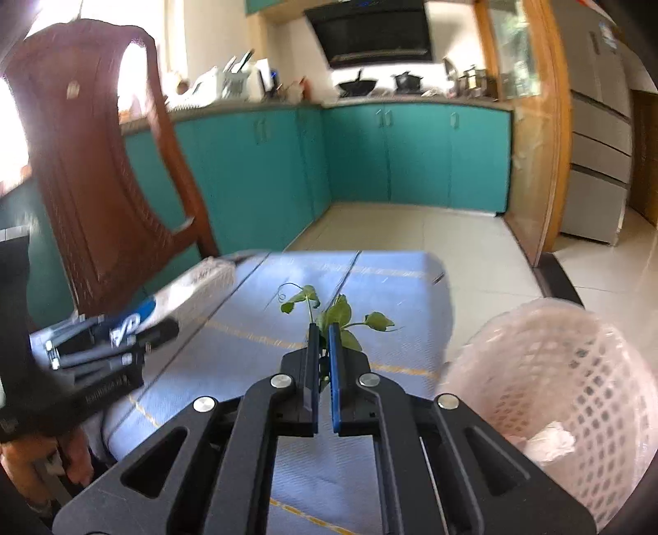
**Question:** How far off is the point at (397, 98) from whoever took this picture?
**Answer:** ~1275 mm

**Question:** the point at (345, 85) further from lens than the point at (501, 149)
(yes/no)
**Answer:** Yes

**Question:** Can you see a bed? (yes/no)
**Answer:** No

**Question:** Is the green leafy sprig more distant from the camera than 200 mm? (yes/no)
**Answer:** No

